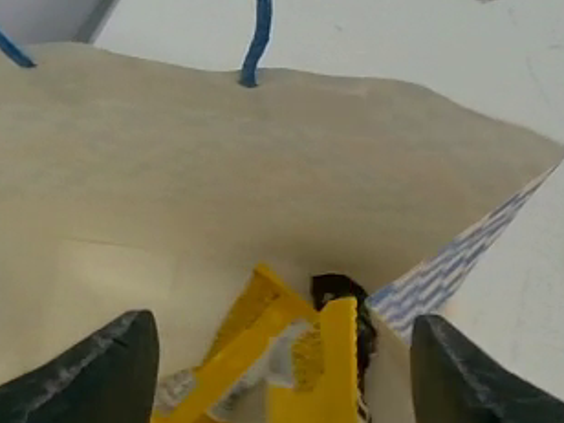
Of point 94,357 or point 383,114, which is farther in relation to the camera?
point 383,114

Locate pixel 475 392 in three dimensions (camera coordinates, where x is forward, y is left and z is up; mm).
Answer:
(97, -27, -25)

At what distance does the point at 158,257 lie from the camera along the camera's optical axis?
0.49 meters

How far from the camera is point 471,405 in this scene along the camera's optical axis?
92mm

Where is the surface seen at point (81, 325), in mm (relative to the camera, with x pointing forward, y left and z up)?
(478, 133, -76)

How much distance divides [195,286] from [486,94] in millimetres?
253

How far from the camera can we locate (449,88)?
532 millimetres

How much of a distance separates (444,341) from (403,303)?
8.6 cm

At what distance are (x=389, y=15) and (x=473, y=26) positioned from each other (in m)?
0.07

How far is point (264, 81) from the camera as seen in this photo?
9.32 inches

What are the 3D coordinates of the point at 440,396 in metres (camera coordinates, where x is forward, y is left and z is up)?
(0.112, -0.025, -0.029)

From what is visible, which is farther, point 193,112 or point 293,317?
point 293,317

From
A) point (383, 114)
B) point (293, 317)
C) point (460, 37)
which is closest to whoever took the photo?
point (383, 114)

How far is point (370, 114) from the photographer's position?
239 millimetres

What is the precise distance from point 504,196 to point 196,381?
28.9 centimetres

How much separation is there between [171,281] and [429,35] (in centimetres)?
26.8

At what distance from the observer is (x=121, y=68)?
24.4cm

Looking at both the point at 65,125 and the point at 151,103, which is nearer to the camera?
the point at 151,103

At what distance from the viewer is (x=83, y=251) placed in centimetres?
49.9

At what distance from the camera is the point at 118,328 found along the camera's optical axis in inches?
5.27

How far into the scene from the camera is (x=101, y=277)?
1.609ft

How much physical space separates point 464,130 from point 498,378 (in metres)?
0.13

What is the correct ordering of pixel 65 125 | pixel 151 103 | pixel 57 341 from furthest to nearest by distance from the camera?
pixel 57 341, pixel 65 125, pixel 151 103
